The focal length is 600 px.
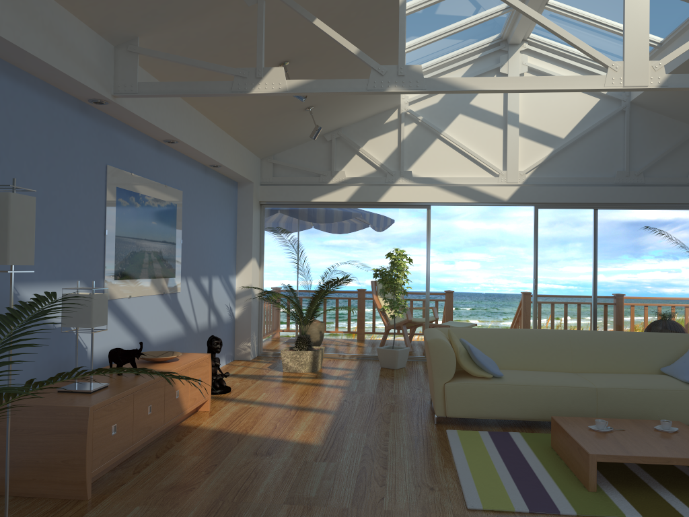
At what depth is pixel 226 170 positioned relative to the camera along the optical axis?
652cm

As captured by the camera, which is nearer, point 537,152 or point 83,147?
point 83,147

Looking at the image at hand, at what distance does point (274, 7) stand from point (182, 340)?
3120 millimetres

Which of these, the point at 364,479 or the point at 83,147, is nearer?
the point at 364,479

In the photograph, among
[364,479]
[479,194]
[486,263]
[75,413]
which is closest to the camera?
[75,413]

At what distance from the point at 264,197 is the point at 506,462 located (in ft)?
16.4

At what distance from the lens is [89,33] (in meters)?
3.51

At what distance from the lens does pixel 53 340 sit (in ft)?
11.6

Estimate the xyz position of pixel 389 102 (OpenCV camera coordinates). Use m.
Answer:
(0.56, -1.92, 7.34)

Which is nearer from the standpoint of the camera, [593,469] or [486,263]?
[593,469]

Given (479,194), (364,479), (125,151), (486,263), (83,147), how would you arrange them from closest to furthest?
(364,479) < (83,147) < (125,151) < (479,194) < (486,263)

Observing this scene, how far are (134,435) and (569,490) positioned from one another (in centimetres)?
241

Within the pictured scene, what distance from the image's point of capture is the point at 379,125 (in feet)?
25.1

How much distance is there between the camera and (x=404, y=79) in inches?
143

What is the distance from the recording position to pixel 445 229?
14.1m

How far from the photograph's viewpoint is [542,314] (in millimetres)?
7392

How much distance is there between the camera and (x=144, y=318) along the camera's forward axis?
15.7 ft

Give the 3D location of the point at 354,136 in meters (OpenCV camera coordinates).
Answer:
(0.13, -1.57, 7.68)

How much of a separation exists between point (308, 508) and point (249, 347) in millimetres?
4604

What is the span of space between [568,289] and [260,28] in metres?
5.24

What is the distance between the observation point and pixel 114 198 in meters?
4.25

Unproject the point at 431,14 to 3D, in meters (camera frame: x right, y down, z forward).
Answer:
(0.87, -2.44, 5.97)

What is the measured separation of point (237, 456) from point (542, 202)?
17.1 feet
